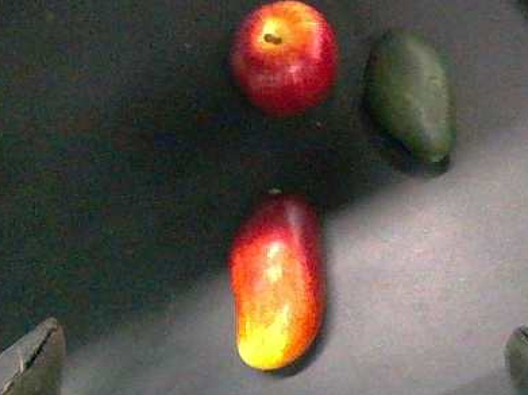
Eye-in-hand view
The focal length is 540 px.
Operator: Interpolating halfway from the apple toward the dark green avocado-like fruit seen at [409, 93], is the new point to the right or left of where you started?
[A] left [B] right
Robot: B
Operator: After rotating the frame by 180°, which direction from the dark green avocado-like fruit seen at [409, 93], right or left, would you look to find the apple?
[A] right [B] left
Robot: A
